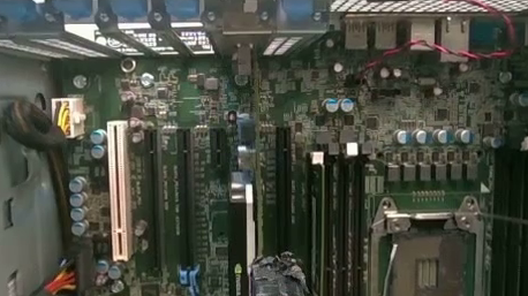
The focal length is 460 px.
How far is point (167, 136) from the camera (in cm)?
28.6
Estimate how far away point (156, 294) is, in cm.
29.4
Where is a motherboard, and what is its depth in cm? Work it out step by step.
Pixel: (340, 158)
Opposite edges: (71, 181), (512, 180)
Apparent span = √((512 - 71)² + (181 - 180)²) = 441 px
True span ≈ 28.4 cm
Distance from the camera = focal length × true span / apparent span = 460 × 28.4 / 441 = 29.6 cm
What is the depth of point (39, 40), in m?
0.192
